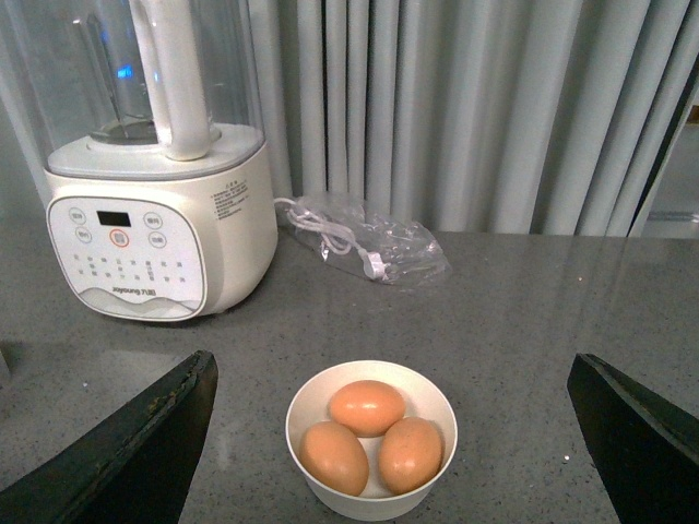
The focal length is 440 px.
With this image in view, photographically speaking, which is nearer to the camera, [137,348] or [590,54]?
[137,348]

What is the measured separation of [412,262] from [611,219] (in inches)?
13.94

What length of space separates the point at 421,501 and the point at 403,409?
0.062 metres

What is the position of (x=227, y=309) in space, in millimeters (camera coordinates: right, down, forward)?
(-138, 47, 491)

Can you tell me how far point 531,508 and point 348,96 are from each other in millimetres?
505

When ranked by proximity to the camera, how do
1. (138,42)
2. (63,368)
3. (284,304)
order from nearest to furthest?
(138,42)
(63,368)
(284,304)

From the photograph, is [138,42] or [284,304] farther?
[284,304]

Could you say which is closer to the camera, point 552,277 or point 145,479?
point 145,479

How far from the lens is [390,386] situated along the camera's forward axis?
13.36 inches

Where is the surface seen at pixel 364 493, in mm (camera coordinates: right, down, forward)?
(10, 155, 296)

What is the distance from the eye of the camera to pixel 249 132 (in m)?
0.475

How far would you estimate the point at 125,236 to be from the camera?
0.388 metres

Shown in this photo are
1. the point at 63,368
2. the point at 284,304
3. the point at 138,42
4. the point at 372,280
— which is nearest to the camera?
the point at 138,42

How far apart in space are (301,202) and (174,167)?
29.3 centimetres

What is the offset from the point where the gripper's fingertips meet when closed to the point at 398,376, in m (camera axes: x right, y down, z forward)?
(0.030, 0.064, 0.245)

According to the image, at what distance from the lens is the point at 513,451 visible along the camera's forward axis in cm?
33.4

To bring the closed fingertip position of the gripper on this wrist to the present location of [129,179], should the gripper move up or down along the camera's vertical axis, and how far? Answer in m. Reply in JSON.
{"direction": "up", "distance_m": 0.098}

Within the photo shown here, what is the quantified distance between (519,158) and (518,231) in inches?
4.70

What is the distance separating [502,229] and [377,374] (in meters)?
0.435

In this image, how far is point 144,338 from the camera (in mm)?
448

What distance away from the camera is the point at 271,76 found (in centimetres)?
56.9

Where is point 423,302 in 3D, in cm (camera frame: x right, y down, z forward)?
(8.5, 4.1, 50.7)

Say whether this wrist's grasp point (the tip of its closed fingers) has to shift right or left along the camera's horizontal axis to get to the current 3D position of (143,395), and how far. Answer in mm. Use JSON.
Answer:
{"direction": "left", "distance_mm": 46}

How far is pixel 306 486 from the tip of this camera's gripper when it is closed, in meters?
0.250

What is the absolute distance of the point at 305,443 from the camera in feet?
0.970

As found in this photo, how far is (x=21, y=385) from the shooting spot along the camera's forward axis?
0.391m

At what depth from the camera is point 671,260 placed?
0.599m
